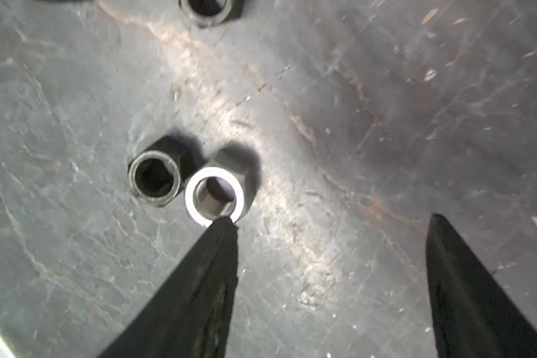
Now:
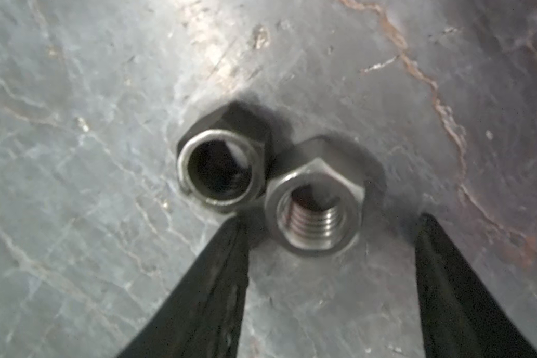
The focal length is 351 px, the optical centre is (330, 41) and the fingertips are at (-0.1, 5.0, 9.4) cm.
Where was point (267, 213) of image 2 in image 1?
[187, 203]
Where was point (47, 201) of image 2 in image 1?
[55, 224]
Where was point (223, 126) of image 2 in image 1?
[153, 148]
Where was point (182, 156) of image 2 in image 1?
[131, 172]
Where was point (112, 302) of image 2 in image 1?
[103, 294]
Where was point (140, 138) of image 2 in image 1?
[110, 170]
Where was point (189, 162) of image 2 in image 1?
[135, 175]
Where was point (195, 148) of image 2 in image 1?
[138, 165]
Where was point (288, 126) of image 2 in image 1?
[201, 146]
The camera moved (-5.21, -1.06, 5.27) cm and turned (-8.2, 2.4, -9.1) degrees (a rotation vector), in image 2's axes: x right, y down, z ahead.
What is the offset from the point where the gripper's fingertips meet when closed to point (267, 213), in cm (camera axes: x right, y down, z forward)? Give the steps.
Same point in image 1: (187, 203)
Lens distortion: small
Corrected for the turn = (187, 203) rotated by (8.2, -2.4, 9.1) degrees = (158, 124)
Shift in x = 158 − 267 = -109 px
Pixels from centre = 158 − 330 = -172 px
Depth = (focal length × move right − pixels from centre × move ahead) ÷ shift = (351 × (-5.21) − (-172) × 5.27) ÷ (-109) = (-1828.71 − (-906.44)) ÷ (-109) = -922.27 ÷ (-109) = 8.5 cm
Right of the camera ≈ -1.5 cm
Down from the camera ≈ 3.9 cm
Offset = (right, down, depth) − fingertips = (-1.5, 3.9, 8.5) − (-0.1, 5.0, 9.4) = (-1.4, -1.1, -0.9) cm
Between the fingers? maybe
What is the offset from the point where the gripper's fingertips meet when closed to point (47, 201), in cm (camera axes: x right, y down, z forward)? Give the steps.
Same point in image 1: (55, 224)
Lens distortion: small, but non-square pixels can throw off triangulation
Depth by eye ≈ 9.8 cm
Right of the camera ≈ -7.9 cm
Down from the camera ≈ 4.2 cm
Offset = (right, down, depth) − fingertips = (-7.9, 4.2, 9.8) − (-0.1, 5.0, 9.4) = (-7.8, -0.8, 0.4) cm
Between the fingers? no
